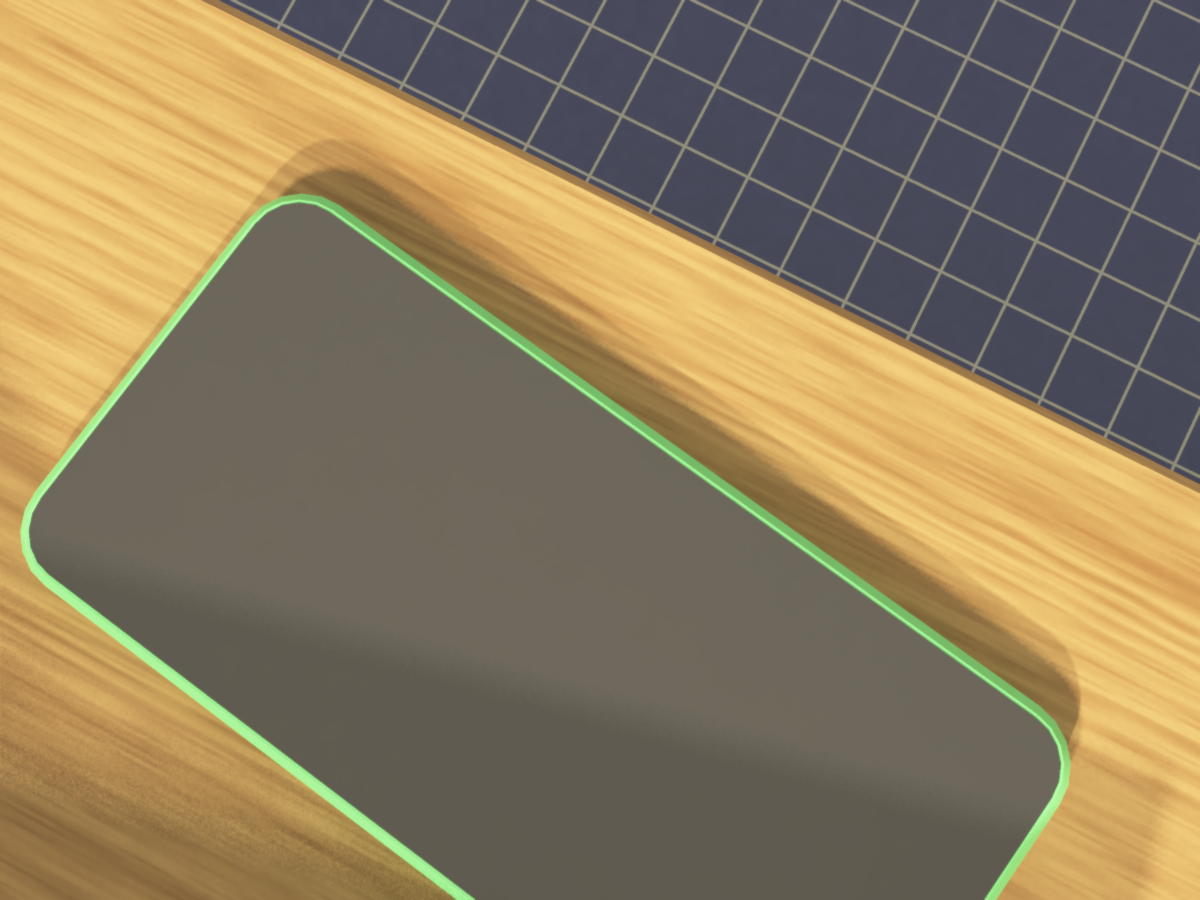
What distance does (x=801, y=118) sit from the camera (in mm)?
1010

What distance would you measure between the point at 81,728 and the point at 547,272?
0.344 ft

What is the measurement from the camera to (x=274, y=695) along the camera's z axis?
20.1 centimetres

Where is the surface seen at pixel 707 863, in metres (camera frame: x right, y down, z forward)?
(0.016, 0.062, 0.197)

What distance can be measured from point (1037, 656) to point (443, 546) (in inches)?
3.78

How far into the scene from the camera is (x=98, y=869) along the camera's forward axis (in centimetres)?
20.6

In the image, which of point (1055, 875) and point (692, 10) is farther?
point (692, 10)

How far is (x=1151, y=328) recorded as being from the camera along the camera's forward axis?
3.235 ft

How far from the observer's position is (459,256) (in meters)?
0.22

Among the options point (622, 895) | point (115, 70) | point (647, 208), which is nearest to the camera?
point (622, 895)

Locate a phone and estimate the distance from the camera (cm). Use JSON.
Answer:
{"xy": [516, 607], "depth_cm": 20.3}

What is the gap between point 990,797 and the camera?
0.20 metres

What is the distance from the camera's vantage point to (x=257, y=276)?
210 millimetres

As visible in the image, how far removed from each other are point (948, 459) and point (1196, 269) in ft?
2.90

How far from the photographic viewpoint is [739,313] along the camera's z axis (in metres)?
0.22

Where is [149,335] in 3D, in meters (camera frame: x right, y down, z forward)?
(-0.075, -0.019, 0.217)

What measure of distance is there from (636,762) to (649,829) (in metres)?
0.01

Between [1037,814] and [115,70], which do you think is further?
[115,70]
